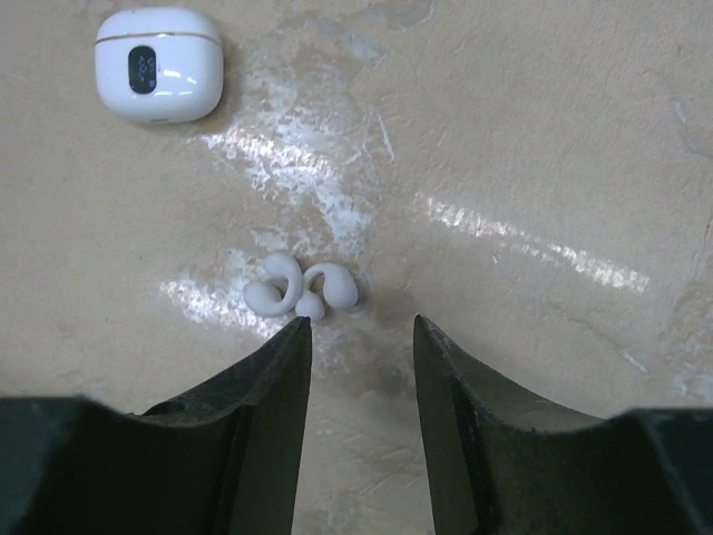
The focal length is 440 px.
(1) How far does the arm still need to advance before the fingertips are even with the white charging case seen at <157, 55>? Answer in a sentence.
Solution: For the fingertips to be even with the white charging case seen at <157, 55>, the arm must advance 94 mm.
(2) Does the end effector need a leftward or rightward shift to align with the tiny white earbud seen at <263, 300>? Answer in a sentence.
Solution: Compared with the jaws, the tiny white earbud seen at <263, 300> is off to the left.
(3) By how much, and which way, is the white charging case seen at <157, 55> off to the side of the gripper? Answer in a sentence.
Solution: The side-to-side move that centers the gripper on the white charging case seen at <157, 55> is 81 mm to the left.
